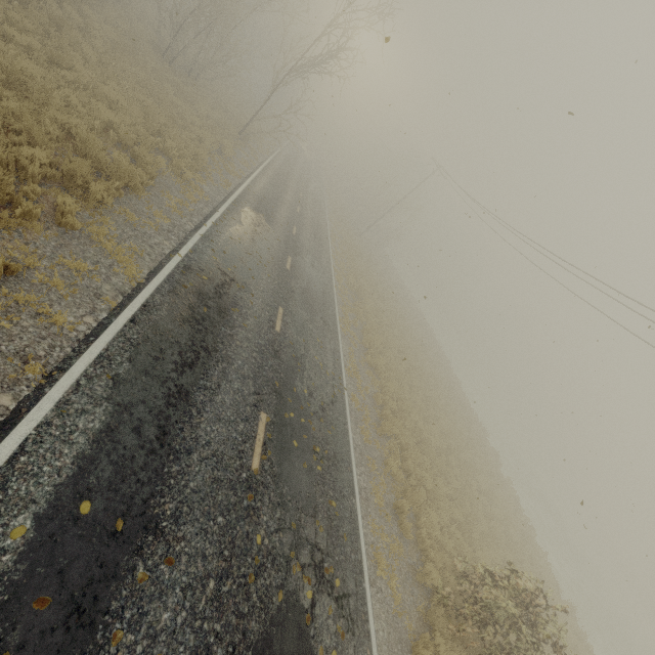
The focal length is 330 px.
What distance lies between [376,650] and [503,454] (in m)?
31.3

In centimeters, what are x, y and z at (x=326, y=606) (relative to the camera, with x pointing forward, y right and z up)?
(611, -1, -521)

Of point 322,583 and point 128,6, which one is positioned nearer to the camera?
point 322,583

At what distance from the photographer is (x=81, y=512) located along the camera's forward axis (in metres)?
4.16

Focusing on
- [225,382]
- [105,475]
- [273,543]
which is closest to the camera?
[105,475]

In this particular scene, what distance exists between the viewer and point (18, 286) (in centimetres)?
548

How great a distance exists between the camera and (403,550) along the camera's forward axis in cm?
948

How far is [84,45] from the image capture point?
472 inches

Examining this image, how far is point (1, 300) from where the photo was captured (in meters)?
5.14

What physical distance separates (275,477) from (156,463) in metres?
2.59

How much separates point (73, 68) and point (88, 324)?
10792 mm

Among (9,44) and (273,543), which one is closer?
(273,543)

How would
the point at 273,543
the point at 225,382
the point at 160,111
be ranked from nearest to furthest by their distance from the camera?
1. the point at 273,543
2. the point at 225,382
3. the point at 160,111

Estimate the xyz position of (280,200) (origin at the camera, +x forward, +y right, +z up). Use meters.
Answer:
(21.50, -3.06, 8.36)

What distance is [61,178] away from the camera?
772 cm

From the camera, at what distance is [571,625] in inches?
649

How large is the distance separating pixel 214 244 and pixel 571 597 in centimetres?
3059

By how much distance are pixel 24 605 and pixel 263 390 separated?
17.6 ft

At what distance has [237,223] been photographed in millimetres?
13734

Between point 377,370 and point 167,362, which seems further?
point 377,370

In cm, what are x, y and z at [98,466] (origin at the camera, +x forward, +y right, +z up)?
(462, -323, -196)
